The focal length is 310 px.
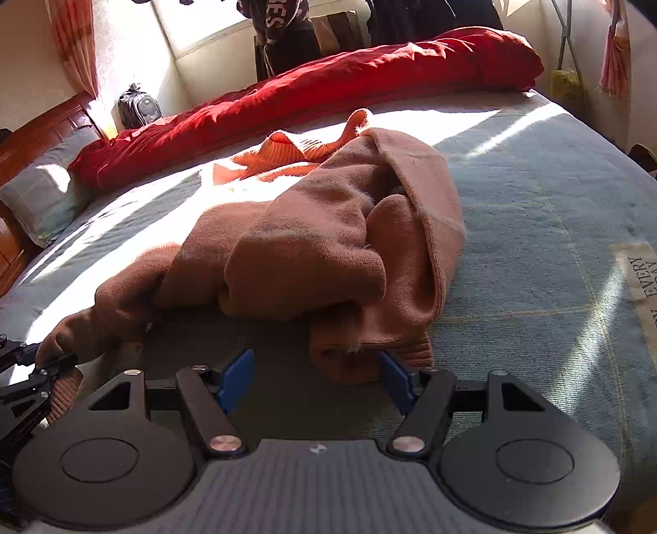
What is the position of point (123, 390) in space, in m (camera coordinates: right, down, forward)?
(-0.058, 0.034, 0.069)

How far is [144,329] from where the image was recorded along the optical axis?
0.272m

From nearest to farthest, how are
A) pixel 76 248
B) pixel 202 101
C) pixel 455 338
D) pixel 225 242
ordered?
pixel 455 338
pixel 225 242
pixel 76 248
pixel 202 101

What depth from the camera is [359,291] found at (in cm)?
18.9

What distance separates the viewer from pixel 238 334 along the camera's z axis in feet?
0.898

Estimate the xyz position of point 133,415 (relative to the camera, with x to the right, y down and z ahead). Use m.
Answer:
(-0.045, 0.034, 0.056)

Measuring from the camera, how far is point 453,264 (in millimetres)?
222

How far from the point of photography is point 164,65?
1987 millimetres

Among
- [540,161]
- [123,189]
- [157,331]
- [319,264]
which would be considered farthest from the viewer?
[123,189]

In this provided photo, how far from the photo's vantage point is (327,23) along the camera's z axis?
1426 millimetres

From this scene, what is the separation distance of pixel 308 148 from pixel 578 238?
16.81 inches

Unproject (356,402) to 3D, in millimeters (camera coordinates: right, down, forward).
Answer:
(20, 95, 203)

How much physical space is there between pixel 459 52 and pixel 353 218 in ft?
2.477

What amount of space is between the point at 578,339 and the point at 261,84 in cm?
123.8

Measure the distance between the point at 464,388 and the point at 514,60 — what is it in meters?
0.934

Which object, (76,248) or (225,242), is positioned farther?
(76,248)

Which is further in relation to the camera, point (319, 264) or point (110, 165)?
point (110, 165)

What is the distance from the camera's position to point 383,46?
91.7 cm

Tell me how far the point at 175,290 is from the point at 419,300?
0.210 meters

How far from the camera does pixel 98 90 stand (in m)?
1.242

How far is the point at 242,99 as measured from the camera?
84.7 cm

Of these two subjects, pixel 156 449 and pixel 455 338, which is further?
pixel 455 338

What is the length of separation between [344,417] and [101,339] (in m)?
0.250
